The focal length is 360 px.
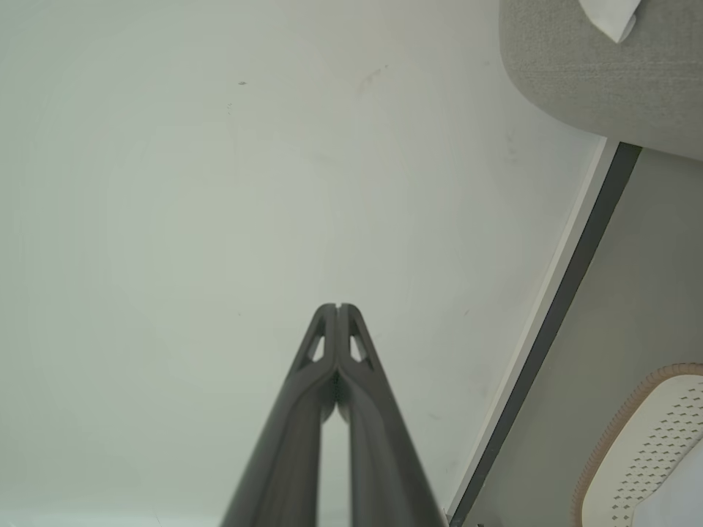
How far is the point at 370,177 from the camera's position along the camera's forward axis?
1.796 ft

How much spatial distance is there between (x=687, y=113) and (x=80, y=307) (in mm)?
779

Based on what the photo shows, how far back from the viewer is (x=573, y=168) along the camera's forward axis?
57.2cm

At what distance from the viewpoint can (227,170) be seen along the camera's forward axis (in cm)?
52.4

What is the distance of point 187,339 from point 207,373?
0.292ft

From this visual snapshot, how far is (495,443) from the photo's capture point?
0.838 m

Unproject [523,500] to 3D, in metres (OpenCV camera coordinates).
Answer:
(0.380, 0.521, 0.744)

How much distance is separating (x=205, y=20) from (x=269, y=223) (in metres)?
0.267

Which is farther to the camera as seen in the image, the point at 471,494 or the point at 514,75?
the point at 471,494

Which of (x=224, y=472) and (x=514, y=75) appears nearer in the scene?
(x=514, y=75)

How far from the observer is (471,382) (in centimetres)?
75.4

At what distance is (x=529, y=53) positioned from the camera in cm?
31.1

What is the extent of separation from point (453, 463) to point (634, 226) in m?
0.673

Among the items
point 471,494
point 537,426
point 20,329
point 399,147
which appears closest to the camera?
point 399,147

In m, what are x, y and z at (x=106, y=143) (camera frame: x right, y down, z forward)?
(-0.341, -0.167, 0.491)

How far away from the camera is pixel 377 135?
1.719 ft

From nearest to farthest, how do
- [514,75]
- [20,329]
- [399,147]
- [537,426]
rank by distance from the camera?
[514,75] < [399,147] < [20,329] < [537,426]

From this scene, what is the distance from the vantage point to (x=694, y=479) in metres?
0.380

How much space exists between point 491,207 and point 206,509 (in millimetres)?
1000

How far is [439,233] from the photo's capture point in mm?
598

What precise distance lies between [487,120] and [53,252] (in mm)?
693

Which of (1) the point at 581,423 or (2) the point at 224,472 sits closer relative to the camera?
(1) the point at 581,423

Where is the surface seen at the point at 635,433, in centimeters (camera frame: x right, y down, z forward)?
(32.7, 19.5, 39.3)
